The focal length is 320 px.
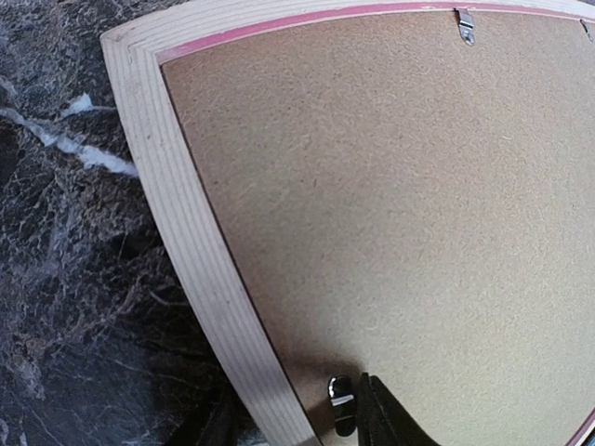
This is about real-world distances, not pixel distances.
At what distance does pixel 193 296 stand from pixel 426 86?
4.20 inches

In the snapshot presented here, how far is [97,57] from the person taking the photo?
85 millimetres

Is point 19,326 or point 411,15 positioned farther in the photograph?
point 411,15

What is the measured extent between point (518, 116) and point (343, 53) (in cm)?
8.8

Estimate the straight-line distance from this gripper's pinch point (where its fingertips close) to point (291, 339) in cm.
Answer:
1.8

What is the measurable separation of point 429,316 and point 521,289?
0.05 m

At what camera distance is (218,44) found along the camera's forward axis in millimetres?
87

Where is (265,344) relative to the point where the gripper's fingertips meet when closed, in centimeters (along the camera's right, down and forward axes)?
(-0.9, -2.0, -0.7)

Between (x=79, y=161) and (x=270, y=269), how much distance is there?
7.1 centimetres

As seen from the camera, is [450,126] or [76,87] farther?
[450,126]

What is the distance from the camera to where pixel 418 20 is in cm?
10.3

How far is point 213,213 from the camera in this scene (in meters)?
0.09

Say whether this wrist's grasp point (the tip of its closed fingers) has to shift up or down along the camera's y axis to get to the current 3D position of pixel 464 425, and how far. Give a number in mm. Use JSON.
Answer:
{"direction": "down", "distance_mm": 38}

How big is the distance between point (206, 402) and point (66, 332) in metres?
0.06

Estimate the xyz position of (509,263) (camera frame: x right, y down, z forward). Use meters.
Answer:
(0.094, 0.017, 0.113)

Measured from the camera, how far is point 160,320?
92 mm

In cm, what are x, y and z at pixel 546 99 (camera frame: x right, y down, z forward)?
(13.3, -6.4, 11.9)

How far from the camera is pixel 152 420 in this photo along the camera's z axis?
0.300 ft

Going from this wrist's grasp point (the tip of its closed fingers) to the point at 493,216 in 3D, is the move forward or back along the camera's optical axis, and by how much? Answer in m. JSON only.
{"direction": "forward", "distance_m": 0.018}

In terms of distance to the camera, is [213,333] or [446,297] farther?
[446,297]

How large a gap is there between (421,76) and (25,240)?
0.500 ft

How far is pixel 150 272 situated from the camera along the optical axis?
92 millimetres

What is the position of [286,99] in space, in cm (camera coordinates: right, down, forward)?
(-0.1, -3.8, 9.4)

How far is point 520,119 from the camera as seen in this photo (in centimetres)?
11.4

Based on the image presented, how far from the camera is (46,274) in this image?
83 mm
